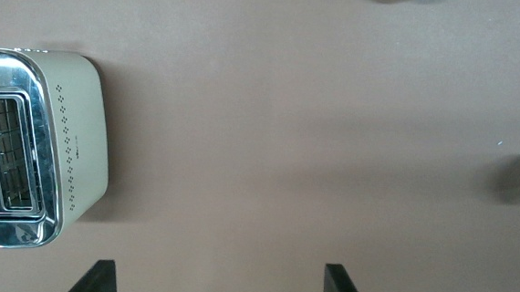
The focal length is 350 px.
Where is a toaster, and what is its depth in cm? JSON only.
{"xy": [34, 99], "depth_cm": 41.4}
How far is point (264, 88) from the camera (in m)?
0.578
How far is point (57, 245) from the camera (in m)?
0.649
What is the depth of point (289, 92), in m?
0.578
